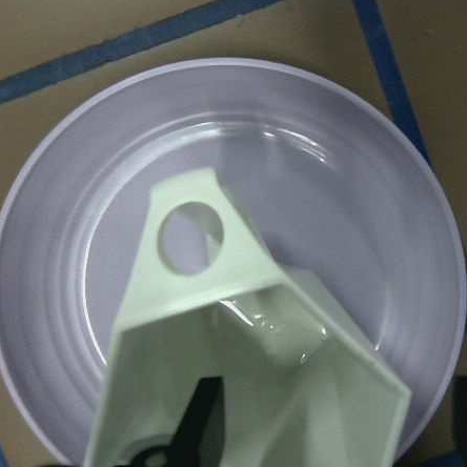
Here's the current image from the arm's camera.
Before approaching the plate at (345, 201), the arm must first move 6 mm right and 57 mm up.
The remaining forward travel before the fingers are even with the plate is 68 mm.
